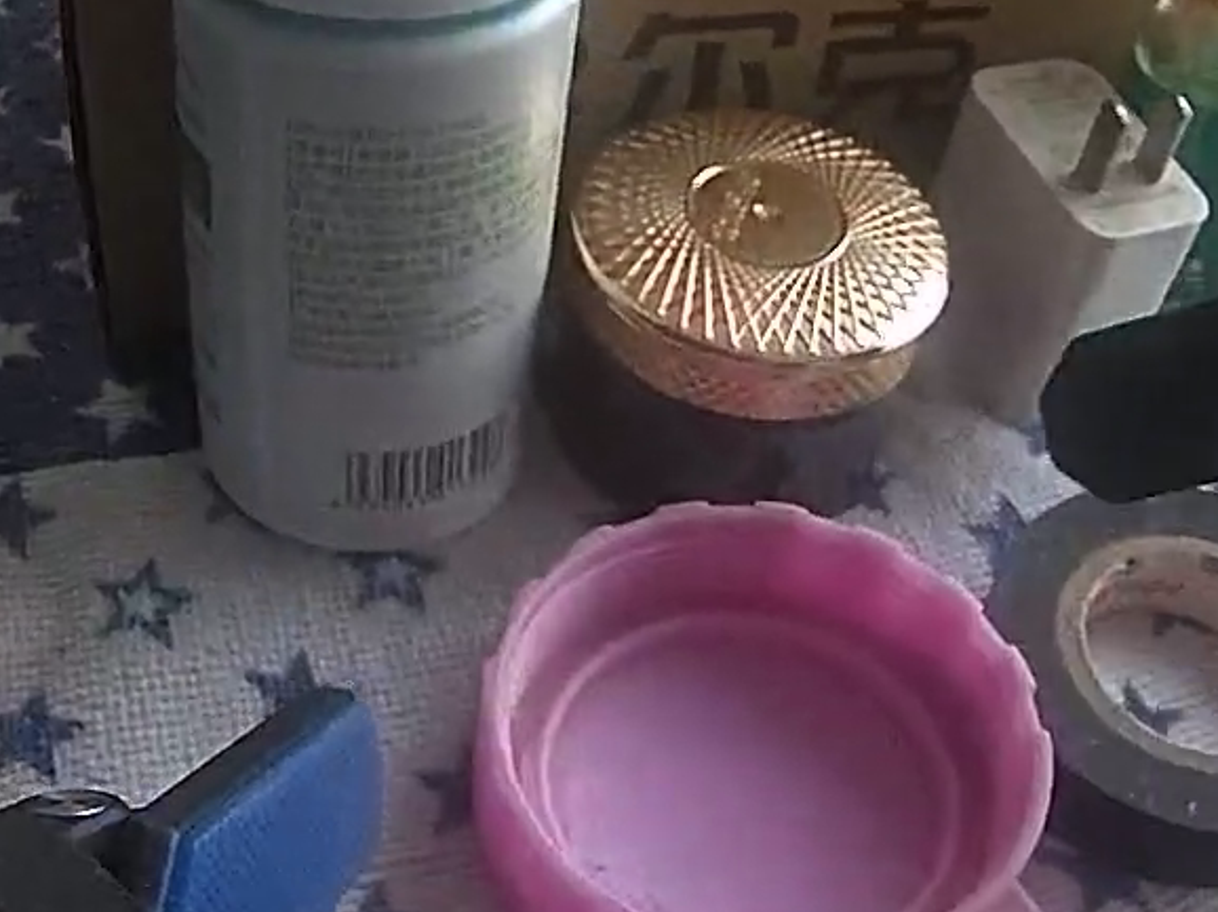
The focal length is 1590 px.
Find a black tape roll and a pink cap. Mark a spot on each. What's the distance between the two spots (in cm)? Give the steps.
Black tape roll: at (1202, 651), depth ≈ 23.6 cm
Pink cap: at (759, 757), depth ≈ 19.9 cm
Gap across the image ≈ 6.7 cm
Depth gap = 23.6 - 19.9 = 3.7 cm
Distance = √(gap across the image² + depth gap²) = √(6.7² + 3.7²) = 7.7 cm
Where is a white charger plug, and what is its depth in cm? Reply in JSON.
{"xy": [1075, 230], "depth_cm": 24.0}
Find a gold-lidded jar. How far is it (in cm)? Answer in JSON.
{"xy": [759, 272], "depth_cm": 22.1}
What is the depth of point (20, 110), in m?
0.285
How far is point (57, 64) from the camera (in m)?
0.298
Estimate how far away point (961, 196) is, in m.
0.261
